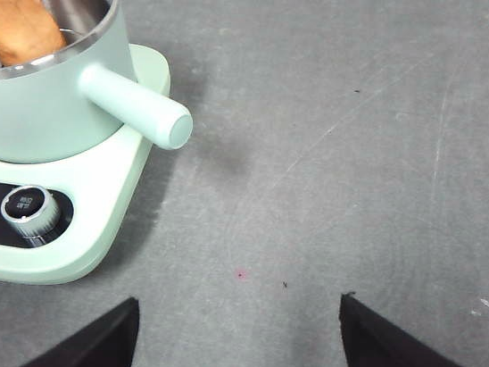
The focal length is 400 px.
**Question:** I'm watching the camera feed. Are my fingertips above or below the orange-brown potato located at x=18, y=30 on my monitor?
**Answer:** below

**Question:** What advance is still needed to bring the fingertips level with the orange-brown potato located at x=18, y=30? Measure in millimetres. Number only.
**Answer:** 198

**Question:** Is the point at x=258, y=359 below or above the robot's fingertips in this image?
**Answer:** below

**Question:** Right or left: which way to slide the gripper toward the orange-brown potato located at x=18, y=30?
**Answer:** left

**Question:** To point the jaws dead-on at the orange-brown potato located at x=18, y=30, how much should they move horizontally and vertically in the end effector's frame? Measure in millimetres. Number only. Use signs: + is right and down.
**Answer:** -151, -88

